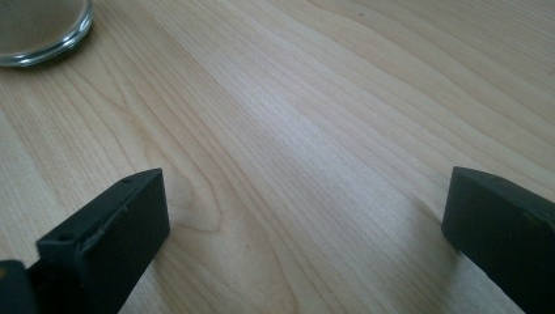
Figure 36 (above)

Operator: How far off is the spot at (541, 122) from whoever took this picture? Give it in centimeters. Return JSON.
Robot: {"result_cm": 15.3}
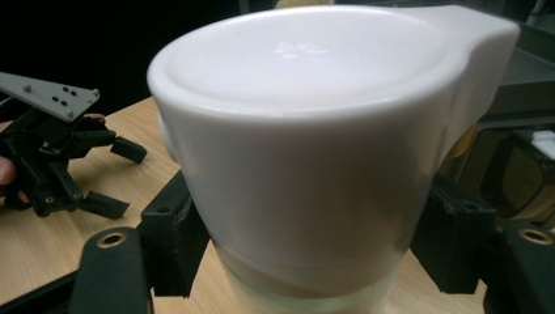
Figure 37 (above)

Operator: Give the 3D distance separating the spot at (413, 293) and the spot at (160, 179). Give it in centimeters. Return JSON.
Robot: {"result_cm": 26.3}
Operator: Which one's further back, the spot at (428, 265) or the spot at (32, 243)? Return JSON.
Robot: {"result": "spot at (32, 243)"}
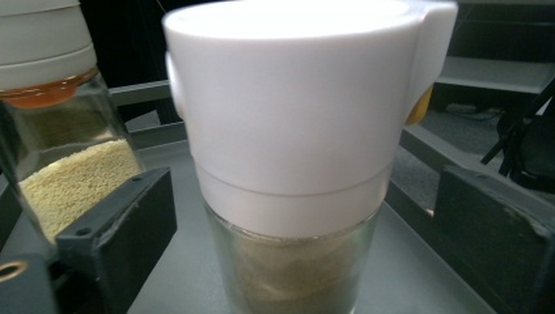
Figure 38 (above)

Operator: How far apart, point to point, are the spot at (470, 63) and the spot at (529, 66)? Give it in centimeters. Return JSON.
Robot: {"result_cm": 32.8}
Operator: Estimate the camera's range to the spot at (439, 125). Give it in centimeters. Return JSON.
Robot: {"result_cm": 208.5}
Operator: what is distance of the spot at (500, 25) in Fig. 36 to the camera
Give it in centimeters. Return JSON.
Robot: {"result_cm": 18.7}
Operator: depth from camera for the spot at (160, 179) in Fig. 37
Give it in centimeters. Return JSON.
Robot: {"result_cm": 31.4}
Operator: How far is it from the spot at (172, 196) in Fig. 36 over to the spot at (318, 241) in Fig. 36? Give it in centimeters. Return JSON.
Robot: {"result_cm": 6.9}
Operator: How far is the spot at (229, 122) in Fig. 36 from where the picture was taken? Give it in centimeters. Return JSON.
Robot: {"result_cm": 15.0}
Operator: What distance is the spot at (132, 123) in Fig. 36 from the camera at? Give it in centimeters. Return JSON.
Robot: {"result_cm": 14.9}
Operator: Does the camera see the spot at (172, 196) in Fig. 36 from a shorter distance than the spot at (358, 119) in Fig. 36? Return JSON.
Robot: {"result": true}
